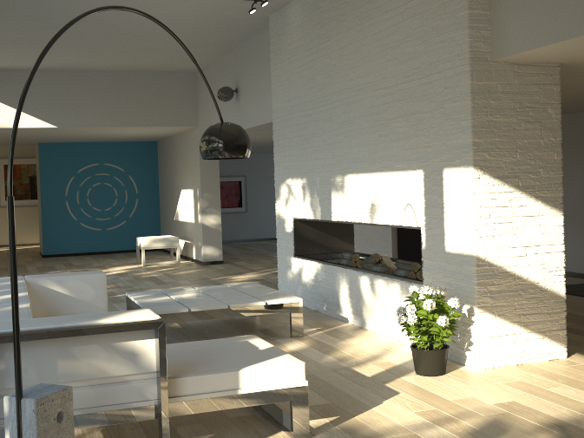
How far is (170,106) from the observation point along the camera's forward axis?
1193cm

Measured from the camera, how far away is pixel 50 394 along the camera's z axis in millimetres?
2811

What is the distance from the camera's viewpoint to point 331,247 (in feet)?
26.4

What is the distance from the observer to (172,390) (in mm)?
3449

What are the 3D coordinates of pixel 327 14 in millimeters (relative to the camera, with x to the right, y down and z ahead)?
(315, -1819, 6816)

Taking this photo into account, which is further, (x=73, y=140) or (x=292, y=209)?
(x=73, y=140)

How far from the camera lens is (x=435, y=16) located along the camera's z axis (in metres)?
5.18

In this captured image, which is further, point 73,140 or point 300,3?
point 73,140

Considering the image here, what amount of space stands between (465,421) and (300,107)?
4.29 metres

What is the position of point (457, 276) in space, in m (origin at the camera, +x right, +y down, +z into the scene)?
(1.08, 0.37, 5.07)

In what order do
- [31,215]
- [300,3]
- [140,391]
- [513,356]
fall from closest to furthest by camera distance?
[140,391] < [513,356] < [300,3] < [31,215]

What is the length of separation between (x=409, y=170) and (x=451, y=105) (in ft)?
2.33

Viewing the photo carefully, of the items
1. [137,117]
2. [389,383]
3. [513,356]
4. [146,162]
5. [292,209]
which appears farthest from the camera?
[146,162]

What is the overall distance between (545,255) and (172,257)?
877 cm

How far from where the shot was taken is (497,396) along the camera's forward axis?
4.31m

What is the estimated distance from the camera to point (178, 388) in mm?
3458

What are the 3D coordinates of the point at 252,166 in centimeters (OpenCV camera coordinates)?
(-87, -118, 1717)

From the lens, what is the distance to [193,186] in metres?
12.6

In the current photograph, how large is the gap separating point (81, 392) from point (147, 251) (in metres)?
12.1

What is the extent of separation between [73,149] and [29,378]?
1209 centimetres

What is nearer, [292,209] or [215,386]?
[215,386]

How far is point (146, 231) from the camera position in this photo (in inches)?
602

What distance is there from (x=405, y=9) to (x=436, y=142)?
1.05 m
